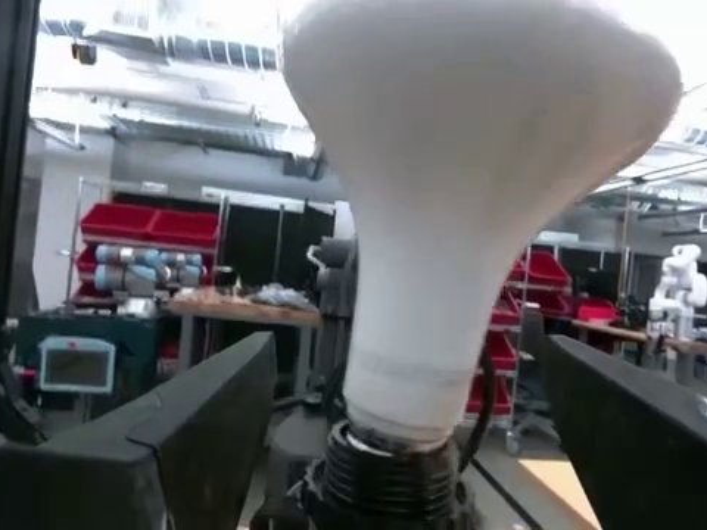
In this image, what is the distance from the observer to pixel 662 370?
3014 millimetres

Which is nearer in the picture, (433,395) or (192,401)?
(192,401)

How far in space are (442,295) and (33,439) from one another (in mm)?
499

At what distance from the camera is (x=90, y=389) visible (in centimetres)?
194.1

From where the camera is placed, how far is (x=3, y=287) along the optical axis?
45.9 centimetres

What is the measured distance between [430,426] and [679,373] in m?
3.389

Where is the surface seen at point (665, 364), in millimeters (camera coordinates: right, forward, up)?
(2010, 2989, -642)

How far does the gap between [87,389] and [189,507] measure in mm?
2202

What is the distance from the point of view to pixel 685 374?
2.770 meters

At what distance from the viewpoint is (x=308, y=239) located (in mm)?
3691

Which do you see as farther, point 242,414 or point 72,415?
point 72,415

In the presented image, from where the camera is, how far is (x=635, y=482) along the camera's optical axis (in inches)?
2.88

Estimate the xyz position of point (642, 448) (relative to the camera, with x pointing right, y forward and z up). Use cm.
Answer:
(4.5, 7.2, -2.8)

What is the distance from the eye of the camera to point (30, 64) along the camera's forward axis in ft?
1.517

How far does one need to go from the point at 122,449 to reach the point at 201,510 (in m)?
0.020

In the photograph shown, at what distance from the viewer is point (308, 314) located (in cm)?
213.7

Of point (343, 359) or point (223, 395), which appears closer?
point (223, 395)
